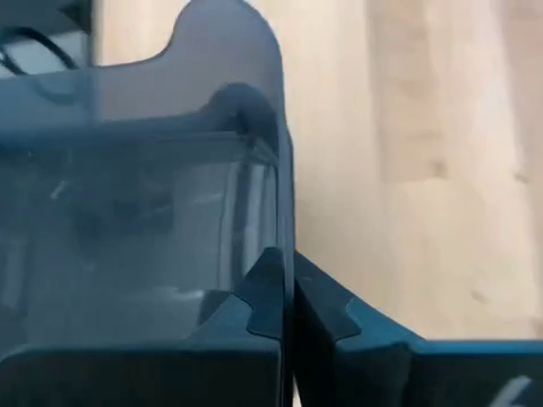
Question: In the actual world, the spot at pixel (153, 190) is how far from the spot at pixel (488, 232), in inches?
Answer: Around 8.8 in, point to point.

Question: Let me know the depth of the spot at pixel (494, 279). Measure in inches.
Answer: 9.9 in from the camera.

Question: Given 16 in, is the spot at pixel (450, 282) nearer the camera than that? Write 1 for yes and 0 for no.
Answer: 1

